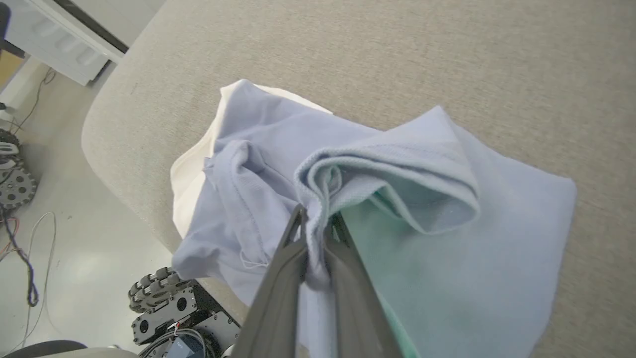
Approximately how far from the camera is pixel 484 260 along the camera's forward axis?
5.98 inches

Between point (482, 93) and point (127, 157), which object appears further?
point (127, 157)

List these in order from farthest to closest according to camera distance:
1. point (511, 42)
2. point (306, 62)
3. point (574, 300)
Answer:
point (306, 62) → point (511, 42) → point (574, 300)

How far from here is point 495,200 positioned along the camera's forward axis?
0.156 meters

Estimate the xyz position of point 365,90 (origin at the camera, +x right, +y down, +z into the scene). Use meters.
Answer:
(0.046, -0.082, 0.231)

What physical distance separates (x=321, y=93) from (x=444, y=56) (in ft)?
0.385

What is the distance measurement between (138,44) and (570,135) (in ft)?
2.061

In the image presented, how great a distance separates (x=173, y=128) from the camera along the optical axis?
31.3cm

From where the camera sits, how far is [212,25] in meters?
0.363

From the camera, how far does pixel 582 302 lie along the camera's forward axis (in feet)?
0.448

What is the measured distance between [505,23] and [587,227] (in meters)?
0.186

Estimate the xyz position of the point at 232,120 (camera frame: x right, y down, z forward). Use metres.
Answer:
(-0.078, -0.052, 0.227)

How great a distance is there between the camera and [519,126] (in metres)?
0.177

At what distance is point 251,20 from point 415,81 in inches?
9.86

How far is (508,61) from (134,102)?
1.568ft

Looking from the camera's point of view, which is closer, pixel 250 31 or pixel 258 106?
pixel 258 106

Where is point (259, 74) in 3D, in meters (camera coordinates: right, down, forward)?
(-0.066, -0.119, 0.284)

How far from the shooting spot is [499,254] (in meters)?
0.150

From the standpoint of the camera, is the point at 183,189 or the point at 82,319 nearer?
the point at 183,189

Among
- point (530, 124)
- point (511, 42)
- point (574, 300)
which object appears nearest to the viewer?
point (574, 300)

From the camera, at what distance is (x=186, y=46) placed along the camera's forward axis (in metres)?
0.366

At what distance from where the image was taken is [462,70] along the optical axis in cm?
20.8
